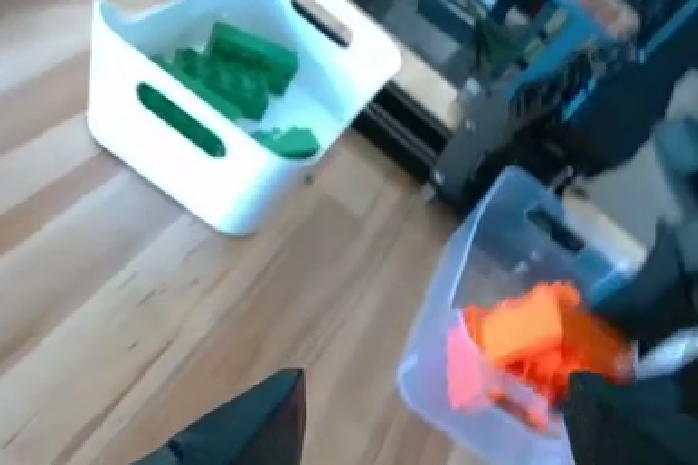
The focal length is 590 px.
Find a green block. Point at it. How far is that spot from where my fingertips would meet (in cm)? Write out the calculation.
Where the fingertips would meet: pixel (447, 401), depth: about 11.0 cm
Green block: pixel (237, 46), depth: about 42.6 cm
Forward = object depth - fingertip depth = 42.6 - 11.0 = 31.6 cm
Right of the fingertips: about -12.3 cm
Down from the fingertips: about -20.3 cm
Total distance = sqrt(forward^2 + right^2 + down^2) = sqrt(31.6^2 + (-12.3)^2 + (-20.3)^2) = 39.5 cm
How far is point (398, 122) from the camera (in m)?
0.52
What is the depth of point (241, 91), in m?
0.41
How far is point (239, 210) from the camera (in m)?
0.35
